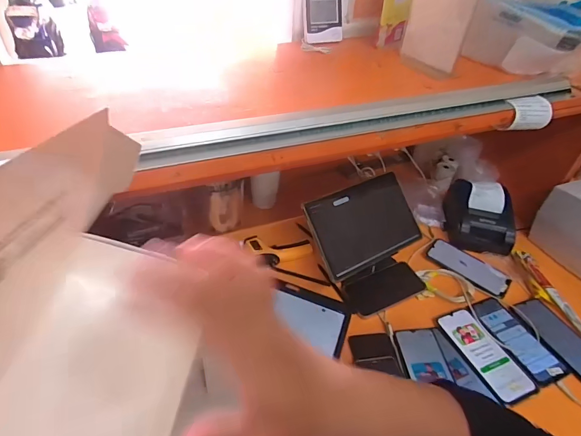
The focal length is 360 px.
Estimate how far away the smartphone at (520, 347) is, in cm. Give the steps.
Opposite edges: (482, 301), (557, 381)
Physical span across the line of sight ≈ 20.3 cm
Span in pixels = sqrt((557 - 482)^2 + (381 - 301)^2) = 110 px
Depth = focal length * physical span / span in pixels = 360 * 20.3 / 110 = 66.4 cm
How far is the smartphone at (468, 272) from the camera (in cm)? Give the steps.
Opposite edges: (429, 246), (507, 290)
Physical span across the line of sight ≈ 20.0 cm
Span in pixels = sqrt((507 - 429)^2 + (290 - 246)^2) = 90 px
Depth = focal length * physical span / span in pixels = 360 * 20.0 / 90 = 80.0 cm
